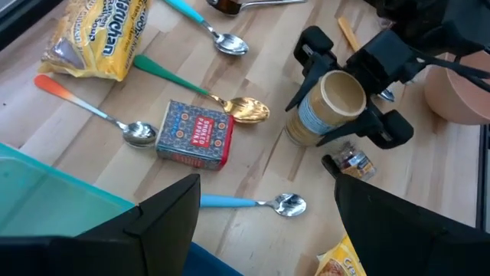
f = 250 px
Operator: If the gold spoon @ (244, 109) were turned to face away from the lidded paper cup @ (328, 106), which way would it face in the image, right or left?
Robot: left
Operator: Passing an item from the spot of the gold spoon @ (244, 109) to the spot of the lidded paper cup @ (328, 106), which image direction does it move: left or right?
Robot: right
